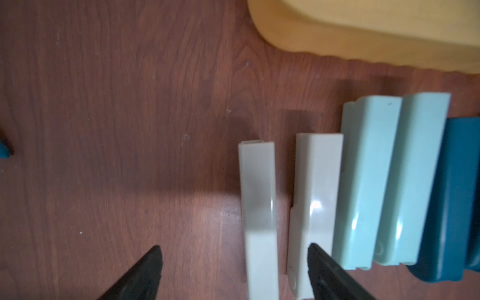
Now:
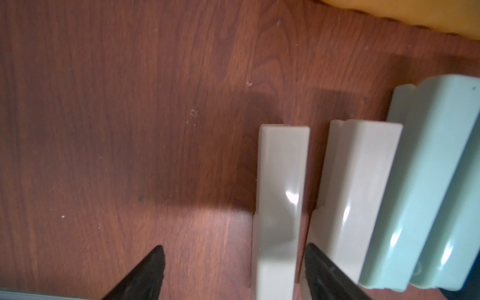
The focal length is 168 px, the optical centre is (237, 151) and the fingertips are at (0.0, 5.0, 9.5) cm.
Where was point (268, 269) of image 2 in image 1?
[256, 263]
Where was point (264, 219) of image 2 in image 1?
[248, 222]
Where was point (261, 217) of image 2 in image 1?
[246, 221]
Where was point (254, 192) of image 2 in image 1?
[240, 198]
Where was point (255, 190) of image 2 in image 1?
[240, 196]
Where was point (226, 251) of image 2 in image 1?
[222, 251]
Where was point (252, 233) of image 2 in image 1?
[242, 233]
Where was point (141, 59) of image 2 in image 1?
[142, 99]
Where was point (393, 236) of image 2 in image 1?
[353, 222]
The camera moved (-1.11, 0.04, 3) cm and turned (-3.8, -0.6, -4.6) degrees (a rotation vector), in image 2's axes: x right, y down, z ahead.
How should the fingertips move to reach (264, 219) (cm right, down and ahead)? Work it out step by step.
Same point in image 1: (248, 222)
Lens distortion: small
Without the rotation = (248, 222) rotated by (3.8, 0.6, 4.6) degrees = (244, 210)
Shift in x = 244 - 264 = -20 px
Pixels from centre = 244 - 237 = 7 px
Depth = (focal length × move right - pixels from centre × move ahead) / shift = (168 × (-1.11) - 7 × 3) / (-20) = (-186.48 - 21) / (-20) = -207.48 / (-20) = 10.4 cm
Right of the camera ≈ 1.6 cm
Down from the camera ≈ 3.9 cm
Offset = (right, down, depth) - fingertips = (1.6, 3.9, 10.4) - (0.0, 5.0, 9.5) = (1.6, -1.1, 0.9) cm
Is that point where the fingertips would close? maybe
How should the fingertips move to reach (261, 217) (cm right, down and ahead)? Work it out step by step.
Same point in image 1: (246, 221)
Lens distortion: small
Without the rotation = (246, 221) rotated by (3.8, 0.6, 4.6) degrees = (242, 209)
Shift in x = 242 - 261 = -19 px
Pixels from centre = 242 - 237 = 5 px
Depth = (focal length × move right - pixels from centre × move ahead) / shift = (168 × (-1.11) - 5 × 3) / (-19) = (-186.48 - 15) / (-19) = -201.48 / (-19) = 10.6 cm
Right of the camera ≈ 1.5 cm
Down from the camera ≈ 3.9 cm
Offset = (right, down, depth) - fingertips = (1.5, 3.9, 10.6) - (0.0, 5.0, 9.5) = (1.5, -1.1, 1.1) cm
Is that point where the fingertips would close? maybe
